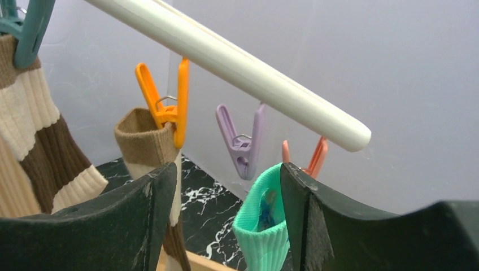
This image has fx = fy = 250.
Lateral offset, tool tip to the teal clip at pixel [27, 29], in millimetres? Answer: 113 millimetres left.
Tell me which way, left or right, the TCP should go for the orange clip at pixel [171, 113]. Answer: Left.
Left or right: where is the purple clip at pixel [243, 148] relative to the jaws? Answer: Right.
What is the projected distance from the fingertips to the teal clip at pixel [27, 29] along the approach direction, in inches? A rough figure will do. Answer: Approx. 2 inches.
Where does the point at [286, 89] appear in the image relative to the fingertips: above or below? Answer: Above.
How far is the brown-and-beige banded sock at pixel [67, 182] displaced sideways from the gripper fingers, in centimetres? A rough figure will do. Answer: 15 centimetres left.
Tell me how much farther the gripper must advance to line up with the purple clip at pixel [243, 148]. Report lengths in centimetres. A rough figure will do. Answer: Approx. 2 centimetres.
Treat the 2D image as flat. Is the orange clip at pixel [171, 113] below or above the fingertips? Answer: Above.
